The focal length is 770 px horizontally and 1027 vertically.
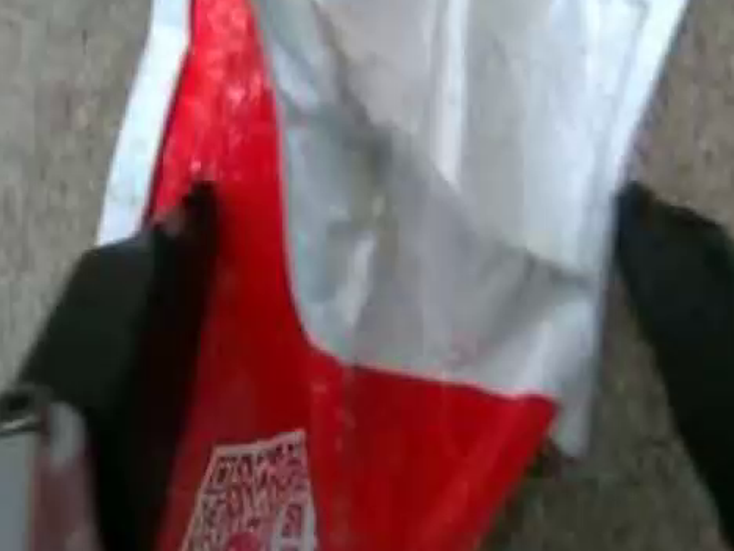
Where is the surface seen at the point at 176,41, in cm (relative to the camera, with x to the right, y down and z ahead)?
(-3.5, -3.2, 13.9)

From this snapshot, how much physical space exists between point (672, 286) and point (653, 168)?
2.9cm

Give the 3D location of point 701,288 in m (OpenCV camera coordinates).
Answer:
(0.043, 0.001, 0.099)

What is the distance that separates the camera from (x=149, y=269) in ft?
0.328

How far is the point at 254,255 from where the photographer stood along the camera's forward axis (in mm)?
127

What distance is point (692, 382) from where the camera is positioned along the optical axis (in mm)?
103

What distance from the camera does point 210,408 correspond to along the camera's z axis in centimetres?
12.4

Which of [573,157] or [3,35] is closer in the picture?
[573,157]

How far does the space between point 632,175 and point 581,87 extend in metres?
0.015

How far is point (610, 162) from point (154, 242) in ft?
0.234

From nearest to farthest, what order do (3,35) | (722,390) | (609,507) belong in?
(722,390)
(609,507)
(3,35)

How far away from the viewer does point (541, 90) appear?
0.408ft

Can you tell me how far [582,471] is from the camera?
0.404 feet

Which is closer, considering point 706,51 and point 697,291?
point 697,291

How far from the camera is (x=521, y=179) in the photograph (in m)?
0.121

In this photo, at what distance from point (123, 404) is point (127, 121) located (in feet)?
0.217

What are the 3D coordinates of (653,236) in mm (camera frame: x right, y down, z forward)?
(41, -4, 111)

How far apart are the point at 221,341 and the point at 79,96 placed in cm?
5.0

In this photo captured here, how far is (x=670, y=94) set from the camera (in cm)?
13.2

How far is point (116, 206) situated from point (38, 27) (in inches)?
1.45

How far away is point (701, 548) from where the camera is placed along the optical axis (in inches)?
4.69

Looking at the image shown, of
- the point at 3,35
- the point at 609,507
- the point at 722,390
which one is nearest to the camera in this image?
the point at 722,390

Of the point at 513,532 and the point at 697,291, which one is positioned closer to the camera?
the point at 697,291
